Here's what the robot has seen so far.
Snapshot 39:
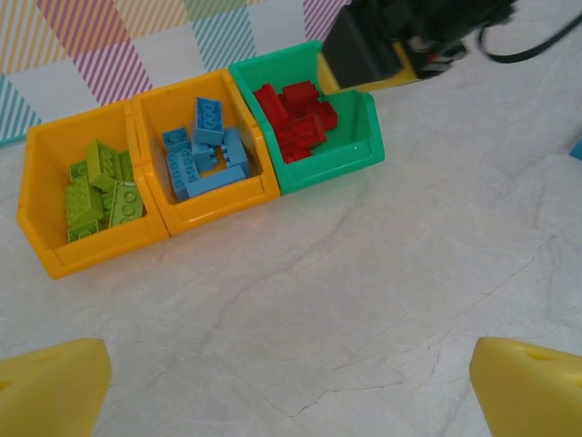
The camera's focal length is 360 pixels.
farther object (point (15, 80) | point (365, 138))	Point (15, 80)
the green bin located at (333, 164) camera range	385 millimeters
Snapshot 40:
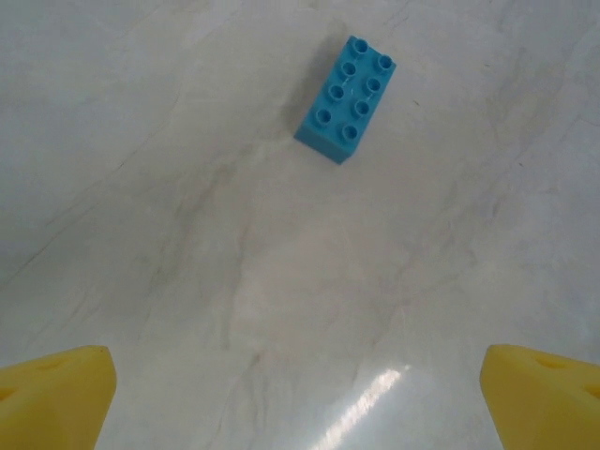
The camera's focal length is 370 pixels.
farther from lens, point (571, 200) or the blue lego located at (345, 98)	Point (571, 200)
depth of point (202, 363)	179 millimeters
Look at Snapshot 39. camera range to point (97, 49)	505 millimeters
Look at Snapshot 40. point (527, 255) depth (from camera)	237 millimeters
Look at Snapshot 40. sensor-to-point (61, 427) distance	74 millimeters
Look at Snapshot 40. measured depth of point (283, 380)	187 millimeters
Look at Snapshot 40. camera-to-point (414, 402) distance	204 millimeters
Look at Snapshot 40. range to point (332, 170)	211 millimeters
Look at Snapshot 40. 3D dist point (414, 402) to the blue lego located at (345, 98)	172 millimeters
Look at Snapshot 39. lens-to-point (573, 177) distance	388 millimeters
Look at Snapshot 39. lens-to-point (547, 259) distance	336 millimeters
